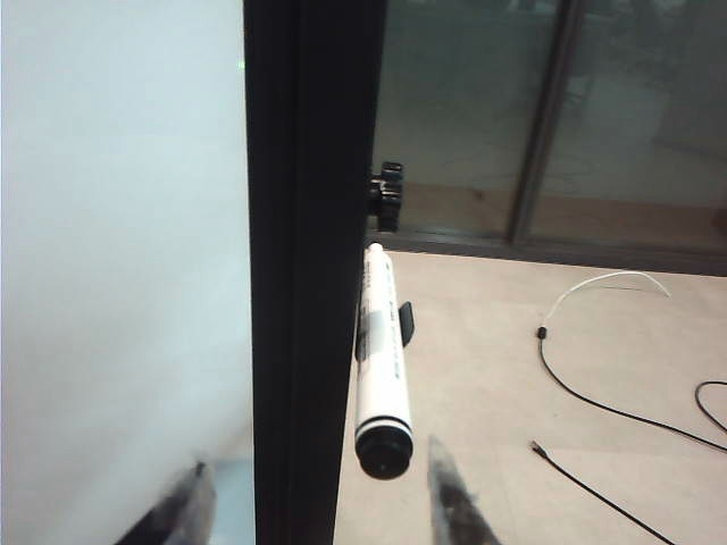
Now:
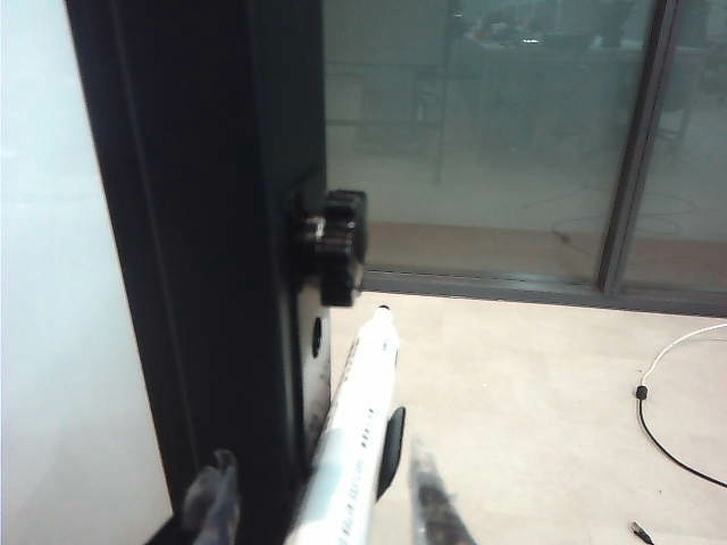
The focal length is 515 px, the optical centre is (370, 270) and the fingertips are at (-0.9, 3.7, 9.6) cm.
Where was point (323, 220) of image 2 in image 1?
[383, 182]
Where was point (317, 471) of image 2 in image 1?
[370, 330]
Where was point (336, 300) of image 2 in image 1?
[388, 228]
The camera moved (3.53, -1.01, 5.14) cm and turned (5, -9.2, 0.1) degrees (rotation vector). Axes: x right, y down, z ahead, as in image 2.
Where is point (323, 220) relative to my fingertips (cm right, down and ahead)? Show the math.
Same point in image 1: (383, 182)
Lens distortion: small
Without the rotation = (383, 182) rotated by (-5, 9.2, -0.1) degrees = (466, 227)
Disparity in x = 466 − 323 = 143 px
Pixels from centre = 466 − 370 = 96 px
Depth = (focal length × move right − pixels from centre × move ahead) / disparity = (515 × 3.53 − 96 × 5.14) / 143 = (1817.95 − 493.44) / 143 = 1324.51 / 143 = 9.3 cm
Right of the camera = (x − centre x) × depth / focal length = (323 − 370) × 9.3 / 515 = -0.8 cm
Down from the camera = (y − centre y) × depth / focal length = (220 − 270) × 9.3 / 515 = -0.9 cm
Offset = (right, down, depth) − fingertips = (-0.8, -0.9, 9.3) − (-0.9, 3.7, 9.6) = (0.1, -4.6, -0.3) cm
Would closing now pinch that exact spot? no
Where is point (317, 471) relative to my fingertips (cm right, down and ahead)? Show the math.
Same point in image 1: (370, 330)
Lens distortion: small
Without the rotation = (370, 330) rotated by (-5, 9.2, -0.1) degrees = (454, 377)
Disparity in x = 454 − 317 = 137 px
Pixels from centre = 454 − 370 = 84 px
Depth = (focal length × move right − pixels from centre × move ahead) / disparity = (515 × 3.53 − 84 × 5.14) / 137 = (1817.95 − 431.76) / 137 = 1386.19 / 137 = 10.1 cm
Right of the camera = (x − centre x) × depth / focal length = (317 − 370) × 10.1 / 515 = -1.0 cm
Down from the camera = (y − centre y) × depth / focal length = (471 − 270) × 10.1 / 515 = 3.9 cm
Offset = (right, down, depth) − fingertips = (-1.0, 3.9, 10.1) − (-0.9, 3.7, 9.6) = (-0.1, 0.2, 0.5) cm
Would closing now pinch that exact spot? yes
